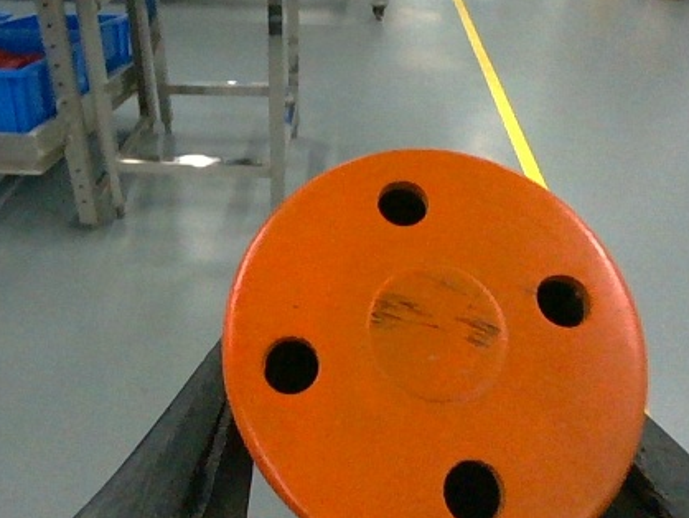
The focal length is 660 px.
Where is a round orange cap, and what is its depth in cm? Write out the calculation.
Position in the image: (434, 350)
Edge pixels: (224, 361), (645, 361)
Size in pixels = 645 - 224 = 421 px
Real size ≈ 4.4 cm
Depth = focal length · real size / size in pixels = 660 · 4.4 / 421 = 6.9 cm
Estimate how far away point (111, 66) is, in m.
2.328
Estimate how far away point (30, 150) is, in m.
1.610
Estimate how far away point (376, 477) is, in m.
0.063
